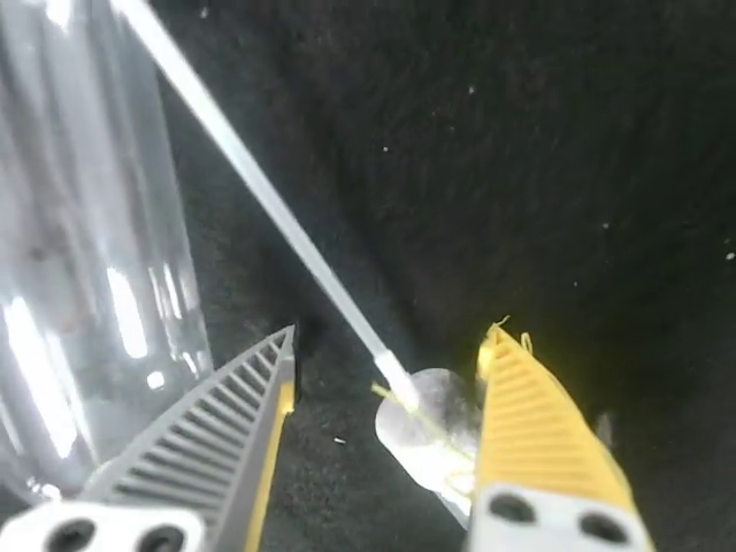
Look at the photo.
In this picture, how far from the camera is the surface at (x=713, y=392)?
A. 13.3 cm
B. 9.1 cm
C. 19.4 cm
A. 13.3 cm
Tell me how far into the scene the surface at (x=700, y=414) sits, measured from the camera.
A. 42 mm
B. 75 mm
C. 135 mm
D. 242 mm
C. 135 mm
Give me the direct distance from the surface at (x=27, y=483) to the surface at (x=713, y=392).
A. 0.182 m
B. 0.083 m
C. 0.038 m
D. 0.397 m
A. 0.182 m
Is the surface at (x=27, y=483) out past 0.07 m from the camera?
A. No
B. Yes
B. Yes
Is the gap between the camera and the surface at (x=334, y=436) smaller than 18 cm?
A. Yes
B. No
A. Yes
